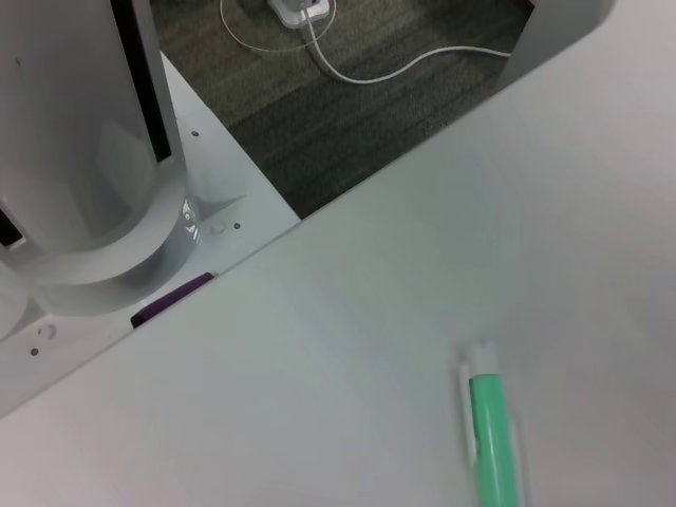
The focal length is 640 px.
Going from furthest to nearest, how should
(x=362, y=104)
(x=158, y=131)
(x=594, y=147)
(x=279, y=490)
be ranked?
(x=362, y=104), (x=158, y=131), (x=594, y=147), (x=279, y=490)

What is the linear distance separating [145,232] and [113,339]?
131mm

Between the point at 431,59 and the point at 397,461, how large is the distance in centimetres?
110.7

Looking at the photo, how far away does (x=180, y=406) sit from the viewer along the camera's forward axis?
0.19 metres

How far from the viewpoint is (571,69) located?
26.1cm

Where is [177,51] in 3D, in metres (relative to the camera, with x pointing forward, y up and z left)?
(1.148, 0.363, 0.298)

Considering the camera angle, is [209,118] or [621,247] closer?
[621,247]

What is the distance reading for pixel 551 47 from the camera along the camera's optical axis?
3.075 ft

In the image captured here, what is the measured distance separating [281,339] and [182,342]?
3.1 cm

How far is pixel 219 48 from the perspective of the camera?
1.16 meters

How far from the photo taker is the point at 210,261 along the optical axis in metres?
0.74

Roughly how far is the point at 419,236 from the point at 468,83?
1036 mm

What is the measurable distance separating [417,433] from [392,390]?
0.01 m

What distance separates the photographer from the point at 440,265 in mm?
221

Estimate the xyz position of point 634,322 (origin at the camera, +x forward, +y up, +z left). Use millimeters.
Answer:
(221, -23, -99)

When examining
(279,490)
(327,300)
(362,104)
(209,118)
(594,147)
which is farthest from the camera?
(362,104)

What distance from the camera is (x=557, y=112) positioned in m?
0.25

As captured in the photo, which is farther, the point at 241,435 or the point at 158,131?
the point at 158,131

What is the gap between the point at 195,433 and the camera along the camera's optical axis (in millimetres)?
192

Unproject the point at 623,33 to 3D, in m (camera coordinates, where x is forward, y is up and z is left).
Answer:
(0.272, 0.093, -0.117)

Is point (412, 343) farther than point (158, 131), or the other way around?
point (158, 131)

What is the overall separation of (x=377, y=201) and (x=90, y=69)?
31.6 cm

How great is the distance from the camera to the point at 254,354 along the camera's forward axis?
0.20 metres
